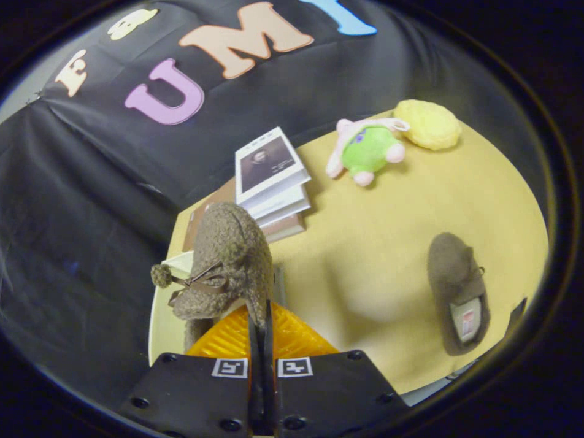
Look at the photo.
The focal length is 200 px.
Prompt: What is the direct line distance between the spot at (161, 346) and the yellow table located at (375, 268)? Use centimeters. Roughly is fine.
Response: 41 cm

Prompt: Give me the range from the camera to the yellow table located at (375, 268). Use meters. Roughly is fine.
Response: 0.33 m

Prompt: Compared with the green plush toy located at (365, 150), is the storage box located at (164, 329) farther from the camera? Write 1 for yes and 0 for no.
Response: 0

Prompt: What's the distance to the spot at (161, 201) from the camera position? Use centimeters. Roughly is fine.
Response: 88 cm

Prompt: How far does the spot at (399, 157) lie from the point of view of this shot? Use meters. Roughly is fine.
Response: 0.34 m

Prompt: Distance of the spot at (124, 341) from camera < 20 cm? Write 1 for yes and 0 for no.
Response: 0

